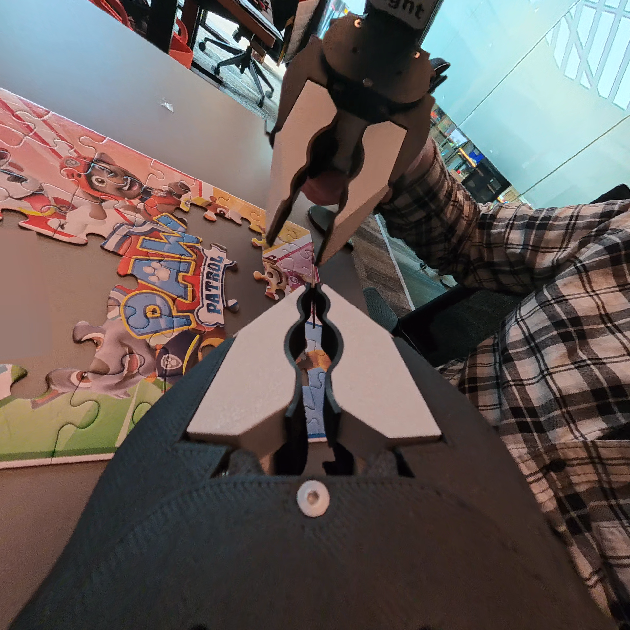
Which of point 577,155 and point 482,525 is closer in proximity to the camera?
point 482,525

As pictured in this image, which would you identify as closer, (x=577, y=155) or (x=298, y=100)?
(x=298, y=100)

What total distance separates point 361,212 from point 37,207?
0.187m

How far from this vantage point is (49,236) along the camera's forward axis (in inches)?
5.87

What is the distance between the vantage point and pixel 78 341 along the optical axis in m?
0.132

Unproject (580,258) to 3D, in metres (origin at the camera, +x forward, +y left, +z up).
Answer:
(0.286, -0.287, 0.061)

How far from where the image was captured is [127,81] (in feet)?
0.863

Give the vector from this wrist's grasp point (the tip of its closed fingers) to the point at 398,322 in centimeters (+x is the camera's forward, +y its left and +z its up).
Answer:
(38.3, -17.0, -3.1)

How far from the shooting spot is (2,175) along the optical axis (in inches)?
5.91

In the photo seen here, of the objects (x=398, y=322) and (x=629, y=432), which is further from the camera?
(x=398, y=322)

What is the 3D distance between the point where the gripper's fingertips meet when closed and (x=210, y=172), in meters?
0.203

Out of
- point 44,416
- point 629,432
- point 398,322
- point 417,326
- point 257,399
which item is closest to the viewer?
point 257,399

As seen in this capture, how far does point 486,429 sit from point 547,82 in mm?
2561

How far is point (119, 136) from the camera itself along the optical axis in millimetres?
219

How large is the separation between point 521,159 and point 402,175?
203.3 cm

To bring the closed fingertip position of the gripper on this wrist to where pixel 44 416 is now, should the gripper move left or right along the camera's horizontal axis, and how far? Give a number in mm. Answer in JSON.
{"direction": "left", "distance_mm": 114}

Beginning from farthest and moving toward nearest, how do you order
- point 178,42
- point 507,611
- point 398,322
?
point 178,42 > point 398,322 > point 507,611

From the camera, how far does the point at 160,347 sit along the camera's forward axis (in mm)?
152

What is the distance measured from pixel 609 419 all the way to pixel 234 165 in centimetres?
42.5

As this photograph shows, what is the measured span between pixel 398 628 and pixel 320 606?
0.42 inches

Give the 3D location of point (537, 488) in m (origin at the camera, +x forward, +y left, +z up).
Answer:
(0.214, -0.180, -0.140)

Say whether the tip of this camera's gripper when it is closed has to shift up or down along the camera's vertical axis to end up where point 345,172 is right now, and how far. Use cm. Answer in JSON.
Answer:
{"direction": "up", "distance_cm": 9.7}

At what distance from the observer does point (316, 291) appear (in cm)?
12.5

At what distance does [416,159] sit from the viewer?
253mm

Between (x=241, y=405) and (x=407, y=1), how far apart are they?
232 mm

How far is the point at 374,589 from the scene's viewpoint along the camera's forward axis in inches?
1.54

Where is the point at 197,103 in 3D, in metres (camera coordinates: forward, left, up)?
(0.321, 0.143, 0.256)
